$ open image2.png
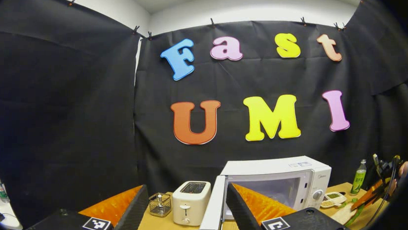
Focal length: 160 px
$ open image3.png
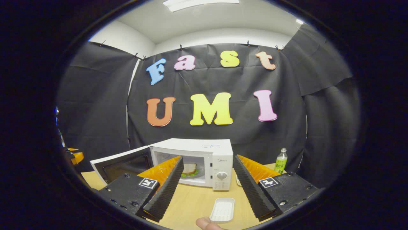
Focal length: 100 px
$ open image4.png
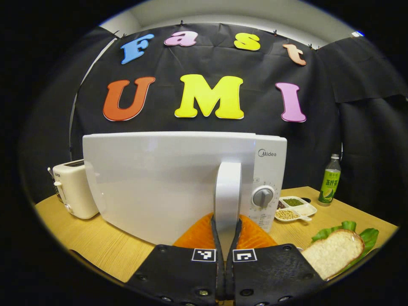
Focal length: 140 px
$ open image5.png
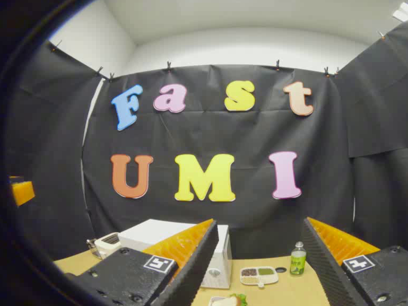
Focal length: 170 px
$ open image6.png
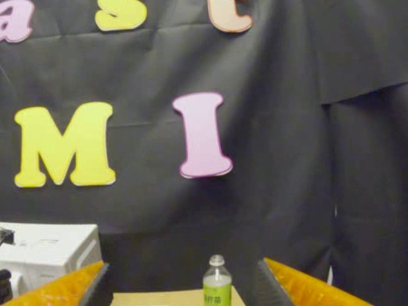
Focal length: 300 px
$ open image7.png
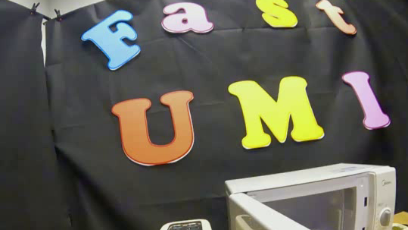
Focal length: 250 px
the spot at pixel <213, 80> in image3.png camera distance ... 89.0 cm.
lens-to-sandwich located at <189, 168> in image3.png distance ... 51.5 cm.
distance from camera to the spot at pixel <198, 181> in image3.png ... 43.4 cm.
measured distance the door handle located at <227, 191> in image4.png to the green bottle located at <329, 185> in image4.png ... 39.3 cm.
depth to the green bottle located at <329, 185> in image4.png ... 26.6 cm.
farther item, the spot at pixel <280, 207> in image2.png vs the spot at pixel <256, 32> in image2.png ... The spot at pixel <256, 32> in image2.png.
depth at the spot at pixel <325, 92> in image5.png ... 87.5 cm.
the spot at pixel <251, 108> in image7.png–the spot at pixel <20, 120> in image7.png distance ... 83.8 cm.
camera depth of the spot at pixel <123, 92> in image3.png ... 78.9 cm.
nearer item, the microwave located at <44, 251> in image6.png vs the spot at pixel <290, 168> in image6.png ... The microwave located at <44, 251> in image6.png.
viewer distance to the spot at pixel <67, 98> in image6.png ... 89.1 cm.
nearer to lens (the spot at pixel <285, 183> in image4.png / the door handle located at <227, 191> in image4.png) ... The door handle located at <227, 191> in image4.png.
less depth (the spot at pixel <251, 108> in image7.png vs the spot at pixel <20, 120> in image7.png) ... The spot at pixel <20, 120> in image7.png.
